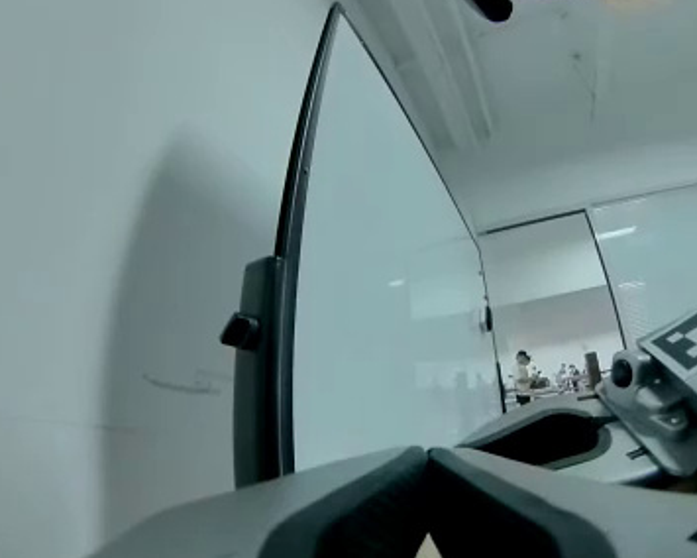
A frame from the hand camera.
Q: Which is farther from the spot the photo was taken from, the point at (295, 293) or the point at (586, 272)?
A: The point at (586, 272)
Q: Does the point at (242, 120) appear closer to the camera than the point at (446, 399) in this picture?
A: No
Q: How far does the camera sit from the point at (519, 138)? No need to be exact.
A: Roughly 2465 mm
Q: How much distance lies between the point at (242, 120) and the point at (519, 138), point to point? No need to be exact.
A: Roughly 2818 mm
